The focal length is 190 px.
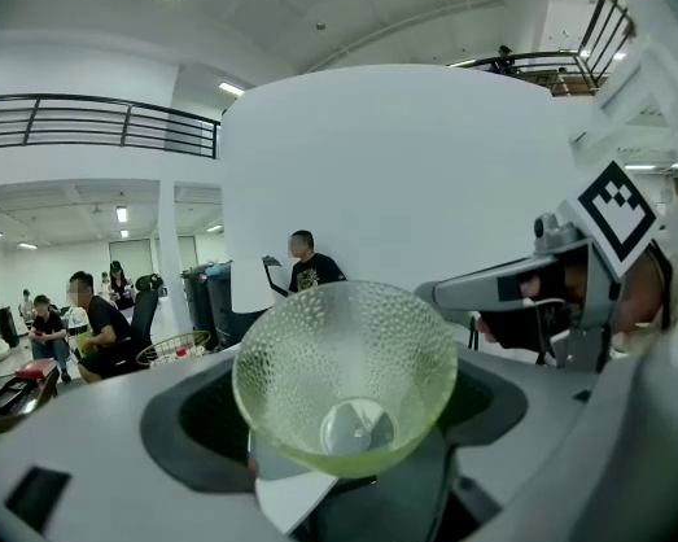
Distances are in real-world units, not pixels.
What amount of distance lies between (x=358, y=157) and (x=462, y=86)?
98.4 centimetres

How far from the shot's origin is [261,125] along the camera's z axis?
2037mm

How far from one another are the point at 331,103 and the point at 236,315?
212.1 cm

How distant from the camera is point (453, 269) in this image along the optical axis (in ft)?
4.141

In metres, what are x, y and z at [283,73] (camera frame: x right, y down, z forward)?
(-1.482, -5.116, 3.533)

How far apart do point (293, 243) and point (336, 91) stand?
5.017 ft

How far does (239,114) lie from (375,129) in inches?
95.98

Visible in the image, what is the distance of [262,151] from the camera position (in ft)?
6.824

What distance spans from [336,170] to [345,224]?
50.4 cm

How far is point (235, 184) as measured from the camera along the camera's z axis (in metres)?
2.509

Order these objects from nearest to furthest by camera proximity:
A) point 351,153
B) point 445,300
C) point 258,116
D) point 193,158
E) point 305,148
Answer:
point 445,300 < point 351,153 < point 305,148 < point 258,116 < point 193,158

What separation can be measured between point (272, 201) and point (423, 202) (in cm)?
163.0

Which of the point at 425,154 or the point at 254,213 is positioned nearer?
the point at 425,154

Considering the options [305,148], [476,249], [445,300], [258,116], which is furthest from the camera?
[258,116]

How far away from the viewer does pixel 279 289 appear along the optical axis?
74.16 inches

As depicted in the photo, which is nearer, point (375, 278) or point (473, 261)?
point (473, 261)

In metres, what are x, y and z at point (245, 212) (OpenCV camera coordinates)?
(-1.277, -0.788, 2.438)

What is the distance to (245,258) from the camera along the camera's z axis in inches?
102.22

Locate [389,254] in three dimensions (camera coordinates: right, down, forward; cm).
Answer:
(39.6, -12.4, 149.9)

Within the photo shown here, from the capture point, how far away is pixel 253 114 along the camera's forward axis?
2.102 metres

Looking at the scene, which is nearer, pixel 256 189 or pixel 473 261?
pixel 473 261

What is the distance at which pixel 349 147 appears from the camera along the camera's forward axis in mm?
1485

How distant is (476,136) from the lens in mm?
967
